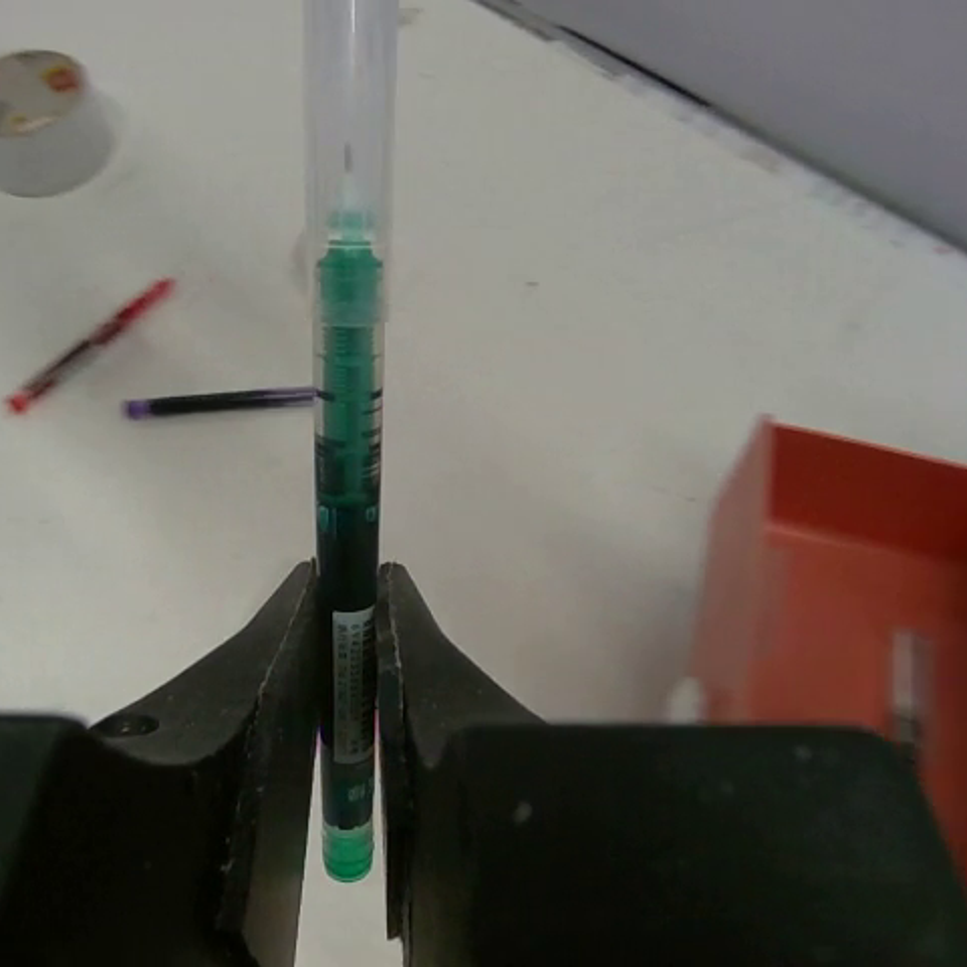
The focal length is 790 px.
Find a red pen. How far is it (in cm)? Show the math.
Location: (131, 311)
Endpoints: (11, 407), (173, 281)
Size in the image = √((173 − 11)² + (407 − 281)²) = 205 px
True size ≈ 11.6 cm
Depth = focal length × true size ÷ size in the image = 790 × 11.6 ÷ 205 = 44.7 cm
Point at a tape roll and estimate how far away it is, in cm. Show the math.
Location: (37, 162)
Endpoints: (1, 57), (67, 190)
Size in the image = √((67 − 1)² + (190 − 57)²) = 148 px
True size ≈ 9.8 cm
Depth = focal length × true size ÷ size in the image = 790 × 9.8 ÷ 148 = 52.3 cm
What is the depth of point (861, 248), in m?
0.448
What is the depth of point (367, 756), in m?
0.131
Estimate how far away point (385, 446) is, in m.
0.406
